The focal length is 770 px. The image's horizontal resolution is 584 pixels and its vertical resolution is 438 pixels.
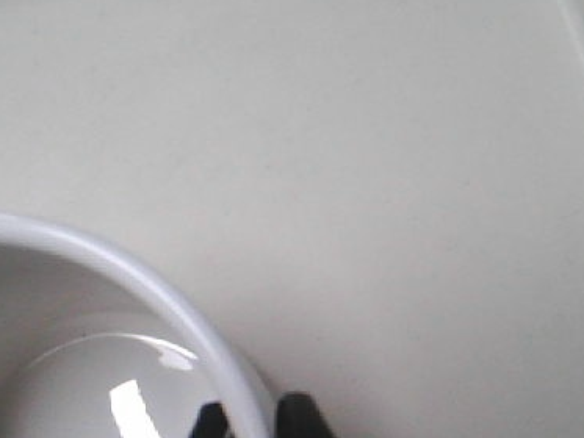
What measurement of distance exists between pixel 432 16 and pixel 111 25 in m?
0.09

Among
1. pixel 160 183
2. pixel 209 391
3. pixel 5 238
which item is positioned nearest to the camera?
pixel 5 238

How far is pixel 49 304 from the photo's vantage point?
157 millimetres

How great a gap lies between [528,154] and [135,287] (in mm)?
136

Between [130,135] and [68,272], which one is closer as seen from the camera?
[68,272]

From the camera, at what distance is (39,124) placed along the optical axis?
0.699 ft

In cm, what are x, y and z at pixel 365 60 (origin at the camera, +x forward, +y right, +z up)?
(22.1, 2.1, 4.5)

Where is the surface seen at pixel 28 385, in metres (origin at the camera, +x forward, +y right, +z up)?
(0.180, -0.063, -0.040)

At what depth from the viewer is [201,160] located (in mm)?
212

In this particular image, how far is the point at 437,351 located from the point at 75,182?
106mm

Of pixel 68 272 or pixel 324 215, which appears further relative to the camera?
pixel 324 215

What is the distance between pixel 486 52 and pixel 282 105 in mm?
59

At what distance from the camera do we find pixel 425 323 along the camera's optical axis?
0.20 metres

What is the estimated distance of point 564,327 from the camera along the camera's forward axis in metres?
0.20

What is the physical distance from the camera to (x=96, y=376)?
18.4cm

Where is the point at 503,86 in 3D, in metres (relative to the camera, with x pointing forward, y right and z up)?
(0.219, 0.058, 0.036)

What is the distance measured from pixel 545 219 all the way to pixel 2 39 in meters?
0.16

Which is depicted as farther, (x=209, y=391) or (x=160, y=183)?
(x=160, y=183)

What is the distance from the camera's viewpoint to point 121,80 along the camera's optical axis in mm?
217

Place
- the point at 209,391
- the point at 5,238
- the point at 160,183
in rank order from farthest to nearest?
the point at 160,183 > the point at 209,391 > the point at 5,238

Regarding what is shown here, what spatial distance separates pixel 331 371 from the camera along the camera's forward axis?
0.20 metres

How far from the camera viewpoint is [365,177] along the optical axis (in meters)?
0.21

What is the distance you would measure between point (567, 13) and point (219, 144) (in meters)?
0.10
